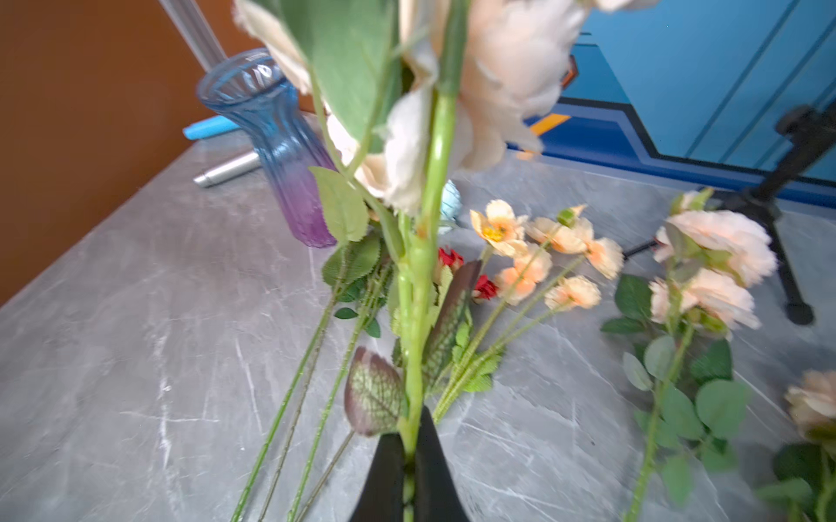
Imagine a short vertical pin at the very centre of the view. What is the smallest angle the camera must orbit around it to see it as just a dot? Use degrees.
34
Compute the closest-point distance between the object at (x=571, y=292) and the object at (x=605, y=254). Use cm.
3.5
